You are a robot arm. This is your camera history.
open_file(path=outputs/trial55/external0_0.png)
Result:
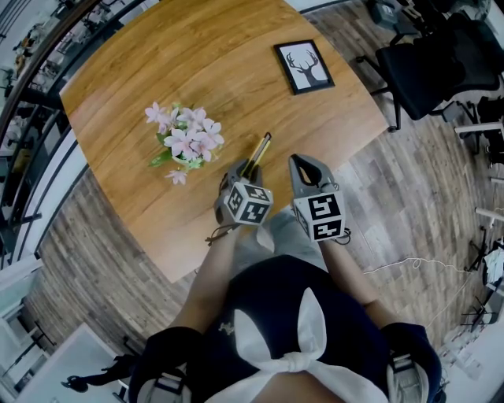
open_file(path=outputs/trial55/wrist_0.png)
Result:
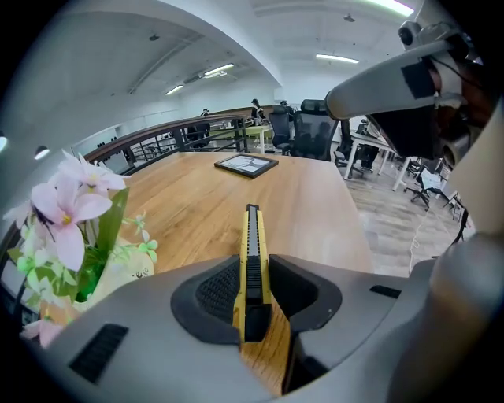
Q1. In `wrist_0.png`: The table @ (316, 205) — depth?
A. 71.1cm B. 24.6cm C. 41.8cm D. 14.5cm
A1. B

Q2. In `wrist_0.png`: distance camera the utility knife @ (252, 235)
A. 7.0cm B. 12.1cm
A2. B

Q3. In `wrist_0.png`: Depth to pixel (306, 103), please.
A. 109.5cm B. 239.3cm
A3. A

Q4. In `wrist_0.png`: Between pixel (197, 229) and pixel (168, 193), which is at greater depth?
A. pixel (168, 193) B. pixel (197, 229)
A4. A

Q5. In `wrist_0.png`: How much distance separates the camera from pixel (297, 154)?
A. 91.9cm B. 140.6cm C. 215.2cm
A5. B

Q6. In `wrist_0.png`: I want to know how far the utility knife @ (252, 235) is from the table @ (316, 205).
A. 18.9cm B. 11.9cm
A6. A

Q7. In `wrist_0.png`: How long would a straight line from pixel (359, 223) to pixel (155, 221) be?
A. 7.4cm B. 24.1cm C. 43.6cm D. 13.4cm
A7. C

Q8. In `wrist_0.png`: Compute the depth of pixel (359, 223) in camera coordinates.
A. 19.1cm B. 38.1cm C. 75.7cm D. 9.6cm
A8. A

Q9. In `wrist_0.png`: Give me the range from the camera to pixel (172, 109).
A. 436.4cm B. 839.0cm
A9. A

